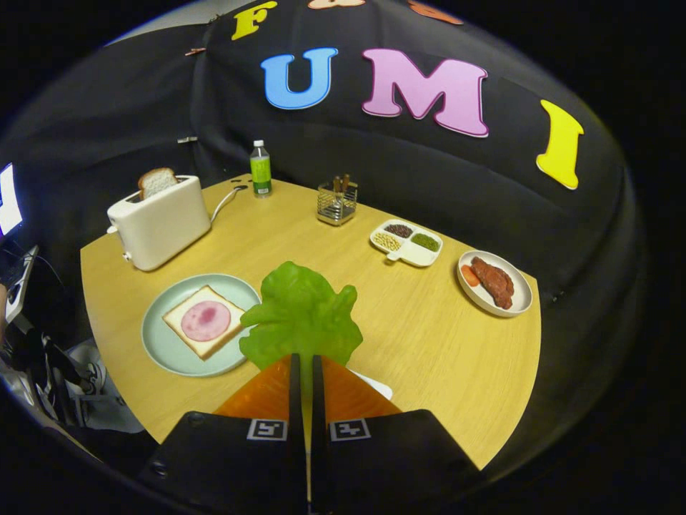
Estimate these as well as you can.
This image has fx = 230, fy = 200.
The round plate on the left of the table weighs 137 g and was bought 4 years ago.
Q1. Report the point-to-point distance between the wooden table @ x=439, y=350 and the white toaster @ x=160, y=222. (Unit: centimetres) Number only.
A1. 58.0

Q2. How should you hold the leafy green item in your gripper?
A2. Grip it gently so the soft leaf isn't crushed or torn.

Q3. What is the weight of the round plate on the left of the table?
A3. The plate weighs 137 g.

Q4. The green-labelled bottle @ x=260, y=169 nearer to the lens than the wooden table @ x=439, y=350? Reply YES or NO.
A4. NO

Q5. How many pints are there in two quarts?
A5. Four pints

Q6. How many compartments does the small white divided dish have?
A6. Three compartments

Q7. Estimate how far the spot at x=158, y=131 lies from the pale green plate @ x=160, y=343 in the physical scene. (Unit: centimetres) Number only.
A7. 114.4

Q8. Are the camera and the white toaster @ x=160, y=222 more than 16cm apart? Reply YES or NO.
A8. YES

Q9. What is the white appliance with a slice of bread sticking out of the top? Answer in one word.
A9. Toaster

